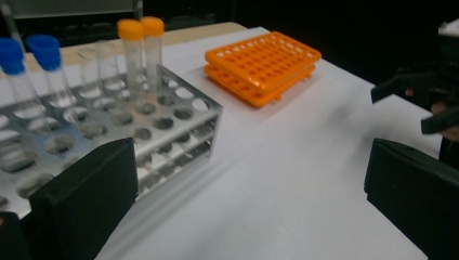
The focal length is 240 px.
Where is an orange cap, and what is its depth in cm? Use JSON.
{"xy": [129, 26], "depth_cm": 20.2}
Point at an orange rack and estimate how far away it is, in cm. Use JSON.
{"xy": [257, 66], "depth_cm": 38.0}
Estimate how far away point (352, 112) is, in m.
0.437
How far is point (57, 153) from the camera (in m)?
0.158
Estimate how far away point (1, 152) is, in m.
0.149
